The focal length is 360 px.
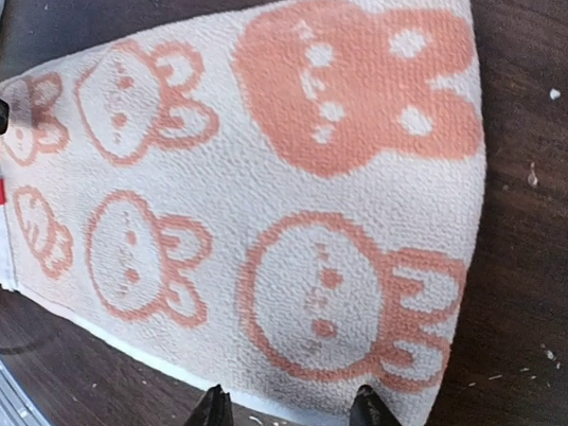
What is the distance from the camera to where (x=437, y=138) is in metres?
0.08

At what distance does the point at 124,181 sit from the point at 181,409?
0.10m

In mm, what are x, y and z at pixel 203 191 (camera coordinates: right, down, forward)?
(-25, -7, 111)

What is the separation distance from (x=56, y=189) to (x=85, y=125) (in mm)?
37

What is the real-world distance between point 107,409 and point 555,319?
212 millimetres

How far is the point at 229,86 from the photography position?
103mm

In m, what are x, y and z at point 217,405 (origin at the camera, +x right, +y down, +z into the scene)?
(-0.017, 0.050, 0.083)

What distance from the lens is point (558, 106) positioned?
0.08m

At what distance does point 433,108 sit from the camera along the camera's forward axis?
7.8cm

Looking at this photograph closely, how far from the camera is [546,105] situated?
0.08 meters

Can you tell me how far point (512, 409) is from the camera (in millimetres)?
85

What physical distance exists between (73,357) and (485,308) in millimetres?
207

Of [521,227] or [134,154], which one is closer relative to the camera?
[521,227]

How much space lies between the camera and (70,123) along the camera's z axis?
13.8cm

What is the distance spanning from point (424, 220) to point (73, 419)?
242 millimetres

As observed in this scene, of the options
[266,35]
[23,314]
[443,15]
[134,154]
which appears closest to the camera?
[443,15]

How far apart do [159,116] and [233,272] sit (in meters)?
0.06

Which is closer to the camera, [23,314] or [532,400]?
[532,400]

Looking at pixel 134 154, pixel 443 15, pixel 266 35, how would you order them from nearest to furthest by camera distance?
pixel 443 15
pixel 266 35
pixel 134 154

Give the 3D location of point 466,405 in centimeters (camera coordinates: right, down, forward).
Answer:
(5.7, 6.0, 9.2)

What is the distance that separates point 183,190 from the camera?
114 millimetres

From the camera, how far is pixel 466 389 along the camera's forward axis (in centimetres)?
9.2

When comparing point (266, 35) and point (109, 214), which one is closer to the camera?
point (266, 35)
